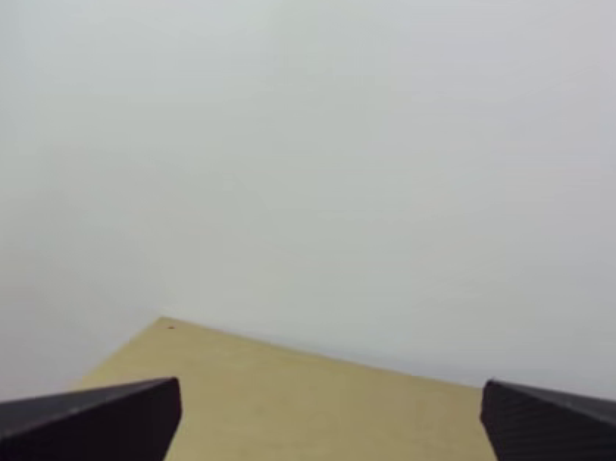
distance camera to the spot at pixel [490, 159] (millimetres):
516
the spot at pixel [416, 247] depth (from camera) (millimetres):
539
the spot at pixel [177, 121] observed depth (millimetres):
557
